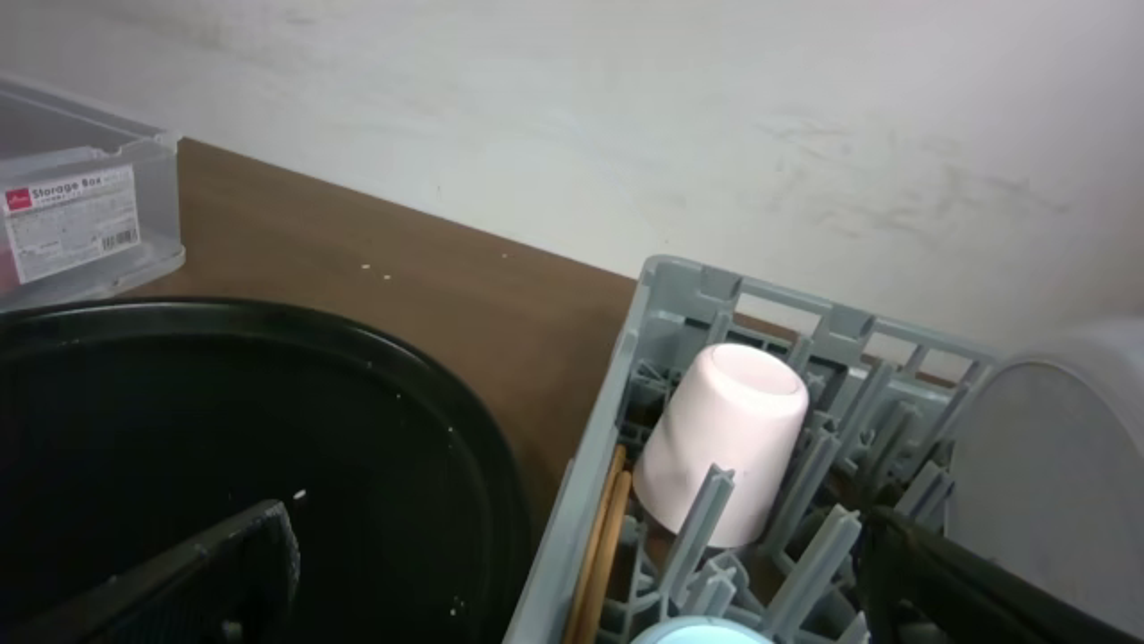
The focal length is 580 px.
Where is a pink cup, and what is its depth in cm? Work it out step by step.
Location: (728, 426)
Edge pixels: (660, 420), (786, 466)
Size in pixels = sqrt((786 - 660)^2 + (466 - 420)^2) = 134 px
Physical size: about 6.4 cm
Distance = focal length * physical size / size in pixels = 580 * 6.4 / 134 = 27.7 cm
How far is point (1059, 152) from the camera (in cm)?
48.3
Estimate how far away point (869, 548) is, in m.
0.090
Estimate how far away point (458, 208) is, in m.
0.665
